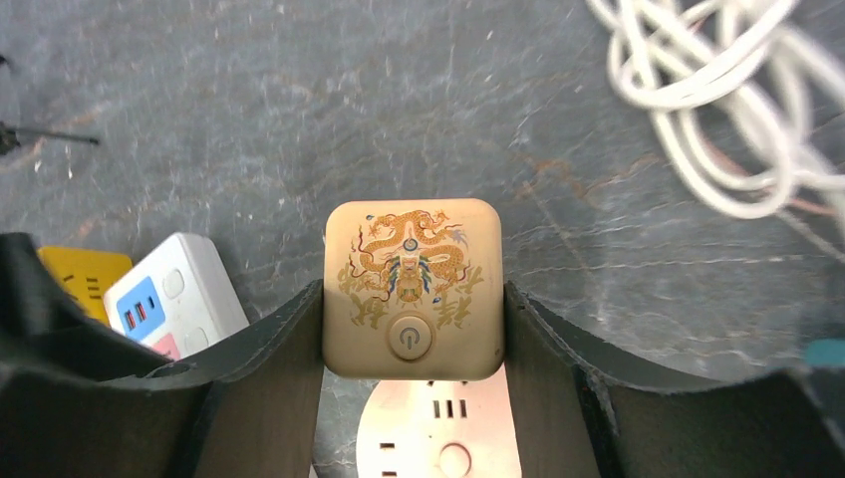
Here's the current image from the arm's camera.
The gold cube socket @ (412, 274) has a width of 0.054 m.
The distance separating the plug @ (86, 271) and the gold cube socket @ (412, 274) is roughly 0.271 m.
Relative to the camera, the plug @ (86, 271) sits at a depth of 0.286 m.
